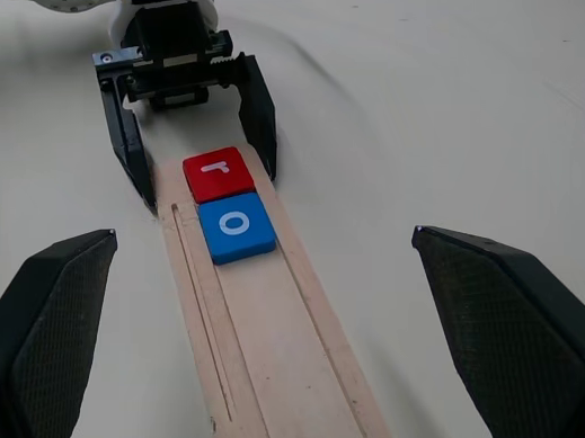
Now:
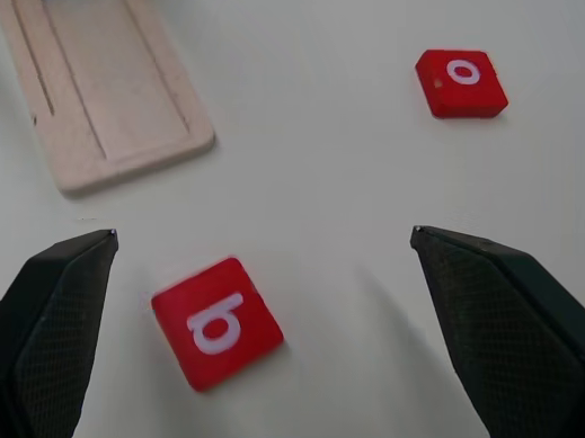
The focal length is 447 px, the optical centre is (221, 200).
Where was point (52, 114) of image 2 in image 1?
[230, 419]
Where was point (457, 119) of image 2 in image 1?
out of view
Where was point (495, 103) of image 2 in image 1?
out of view
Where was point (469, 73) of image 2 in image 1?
out of view
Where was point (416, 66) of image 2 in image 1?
out of view
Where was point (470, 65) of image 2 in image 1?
out of view
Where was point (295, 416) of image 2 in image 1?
out of view
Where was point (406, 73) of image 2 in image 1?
out of view
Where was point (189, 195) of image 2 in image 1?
out of view
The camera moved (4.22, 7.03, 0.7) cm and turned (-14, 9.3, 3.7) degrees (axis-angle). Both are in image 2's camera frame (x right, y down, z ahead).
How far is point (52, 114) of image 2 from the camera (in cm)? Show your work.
Match in image 1: (230, 419)
Lens distortion: small
Corrected for the turn = (230, 419) rotated by (14, -9.3, -3.7) degrees = (169, 298)
Shift in y = 298 - 114 = 184 px
Pixels from centre = 298 - 200 = 98 px
Depth = (focal length · move down - pixels from centre · move ahead) / shift = (447 · 7.03 - 98 · 0.7) / 184 = (3142.41 - 68.6) / 184 = 3073.81 / 184 = 16.7 cm
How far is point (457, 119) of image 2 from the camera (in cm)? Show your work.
Match in image 1: out of view, so can't triangulate
Depth by eye ≈ 19.4 cm
